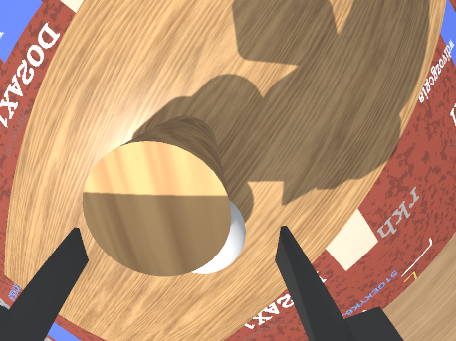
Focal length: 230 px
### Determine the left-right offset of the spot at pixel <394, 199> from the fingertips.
It's 6.7 inches to the right.

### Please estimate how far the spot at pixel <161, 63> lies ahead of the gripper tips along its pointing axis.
Close to 1.9 inches.

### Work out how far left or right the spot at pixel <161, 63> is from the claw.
Close to 0.4 inches to the left.

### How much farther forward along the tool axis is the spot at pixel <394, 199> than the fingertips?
Looks like 1.5 inches.

